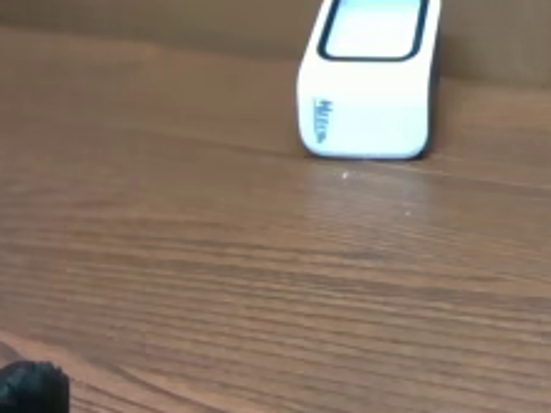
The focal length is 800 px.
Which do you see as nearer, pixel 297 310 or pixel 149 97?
pixel 297 310

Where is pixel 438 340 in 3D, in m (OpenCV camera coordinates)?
(0.078, 0.064, 0.385)

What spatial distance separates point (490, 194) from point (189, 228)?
18.4cm

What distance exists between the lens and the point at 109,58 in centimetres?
79.6

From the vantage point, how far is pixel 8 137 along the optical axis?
656 mm

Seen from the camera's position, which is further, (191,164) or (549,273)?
(191,164)

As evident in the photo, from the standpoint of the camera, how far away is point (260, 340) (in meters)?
0.407

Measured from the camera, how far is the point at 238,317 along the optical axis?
425 mm

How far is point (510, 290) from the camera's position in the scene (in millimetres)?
409

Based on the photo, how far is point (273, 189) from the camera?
1.752ft

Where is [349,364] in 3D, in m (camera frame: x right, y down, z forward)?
(0.036, 0.073, 0.382)

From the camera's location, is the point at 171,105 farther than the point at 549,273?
Yes

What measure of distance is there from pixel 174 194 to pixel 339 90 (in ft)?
0.411

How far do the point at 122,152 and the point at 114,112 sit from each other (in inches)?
3.08

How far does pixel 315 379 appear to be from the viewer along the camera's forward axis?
1.236 feet

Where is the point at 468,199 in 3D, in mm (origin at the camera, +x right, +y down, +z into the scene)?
(119, -4, 489)

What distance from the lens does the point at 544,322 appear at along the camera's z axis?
0.382 m

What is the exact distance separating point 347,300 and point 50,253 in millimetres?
182

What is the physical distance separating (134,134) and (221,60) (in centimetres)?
15.8

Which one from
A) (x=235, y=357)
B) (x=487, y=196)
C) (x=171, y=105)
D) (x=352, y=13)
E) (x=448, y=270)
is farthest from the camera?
(x=171, y=105)

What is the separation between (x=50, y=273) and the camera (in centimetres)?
48.4

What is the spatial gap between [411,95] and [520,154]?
8.8 cm

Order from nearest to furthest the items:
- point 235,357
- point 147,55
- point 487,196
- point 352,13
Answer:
point 235,357 → point 487,196 → point 352,13 → point 147,55
